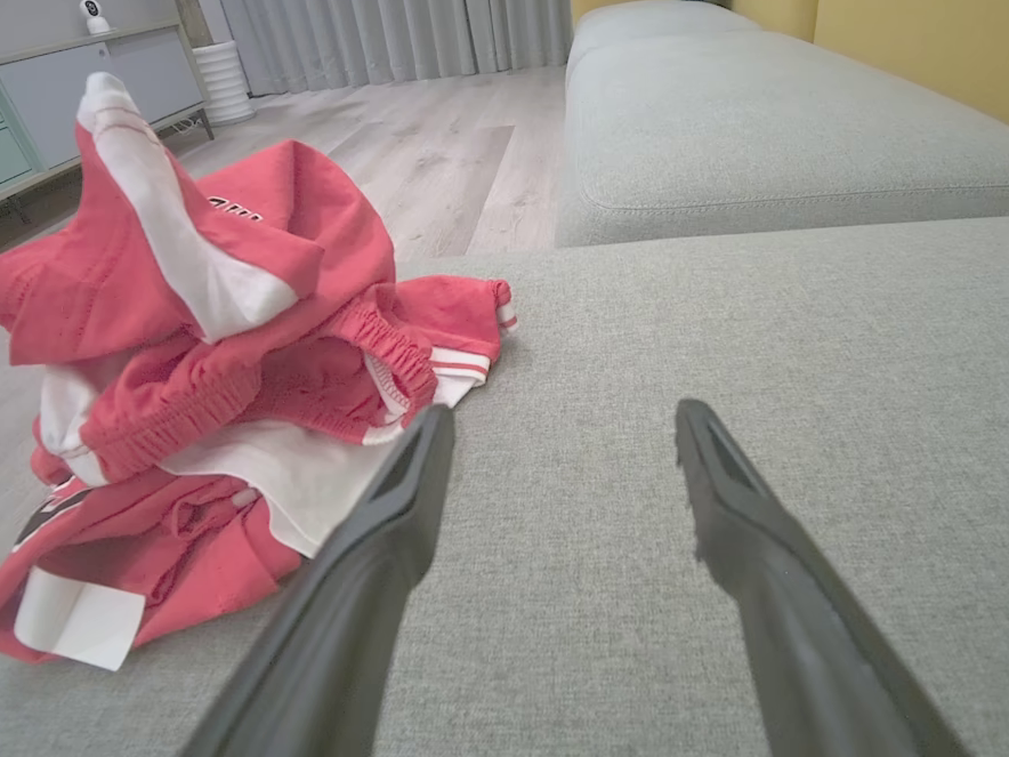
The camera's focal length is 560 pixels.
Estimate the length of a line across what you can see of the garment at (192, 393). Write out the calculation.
Physical size: about 22.9 cm
Opposite edges: (39, 658), (327, 160)
Size in the image = sqrt((327 - 39)^2 + (658 - 160)^2) = 575 px
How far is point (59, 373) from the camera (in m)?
0.187
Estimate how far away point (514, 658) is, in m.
0.175
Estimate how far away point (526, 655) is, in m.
0.175
